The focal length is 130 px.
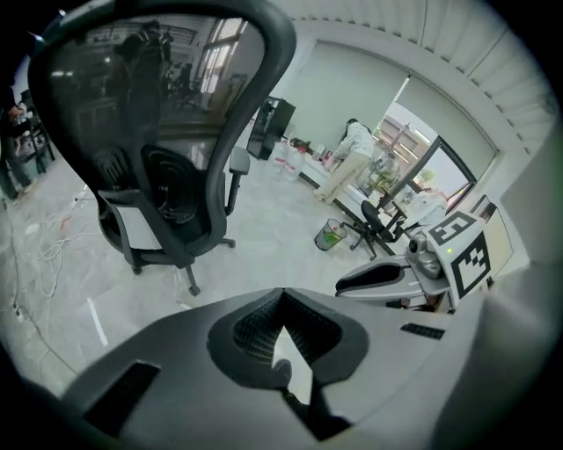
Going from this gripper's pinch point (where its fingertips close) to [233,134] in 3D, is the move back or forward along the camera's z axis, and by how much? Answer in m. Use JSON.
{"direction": "forward", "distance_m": 0.097}

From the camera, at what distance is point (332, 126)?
186.7 cm

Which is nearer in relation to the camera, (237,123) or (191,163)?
(237,123)

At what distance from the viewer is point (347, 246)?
1545mm

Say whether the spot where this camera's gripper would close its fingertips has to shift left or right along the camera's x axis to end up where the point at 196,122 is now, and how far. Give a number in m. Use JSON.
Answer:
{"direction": "left", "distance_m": 0.157}

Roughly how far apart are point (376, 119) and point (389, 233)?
1.742 m

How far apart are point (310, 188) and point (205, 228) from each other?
2.022 meters

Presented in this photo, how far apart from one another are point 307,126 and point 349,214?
5.764 feet

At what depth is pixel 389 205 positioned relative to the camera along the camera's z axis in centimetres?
170.7

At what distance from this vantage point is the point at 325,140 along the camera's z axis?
2.022 m

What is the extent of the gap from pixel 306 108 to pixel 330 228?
2276 mm

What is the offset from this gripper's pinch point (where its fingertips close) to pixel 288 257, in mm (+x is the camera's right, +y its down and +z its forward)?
(46, 222, 997)

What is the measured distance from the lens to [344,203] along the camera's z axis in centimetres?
209.2

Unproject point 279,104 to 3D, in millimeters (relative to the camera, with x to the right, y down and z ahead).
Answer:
(-36, -1783, 1565)

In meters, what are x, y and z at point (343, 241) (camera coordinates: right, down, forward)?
(0.779, 0.209, 1.584)

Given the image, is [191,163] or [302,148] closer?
[191,163]

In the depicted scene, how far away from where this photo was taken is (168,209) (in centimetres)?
31.1

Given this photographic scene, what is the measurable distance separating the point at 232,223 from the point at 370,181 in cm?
233.8

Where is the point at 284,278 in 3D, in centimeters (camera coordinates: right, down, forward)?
(2.2, 40.6, 96.6)

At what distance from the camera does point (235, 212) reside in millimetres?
1198

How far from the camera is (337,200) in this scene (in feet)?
7.058

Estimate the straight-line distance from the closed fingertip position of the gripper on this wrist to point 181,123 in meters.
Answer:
0.305

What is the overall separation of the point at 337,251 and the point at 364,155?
126.4cm

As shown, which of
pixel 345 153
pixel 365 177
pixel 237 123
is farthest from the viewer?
pixel 365 177

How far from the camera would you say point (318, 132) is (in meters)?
2.026

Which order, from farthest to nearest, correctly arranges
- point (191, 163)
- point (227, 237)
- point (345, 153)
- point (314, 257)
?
point (345, 153), point (314, 257), point (227, 237), point (191, 163)

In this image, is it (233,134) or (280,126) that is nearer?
(233,134)
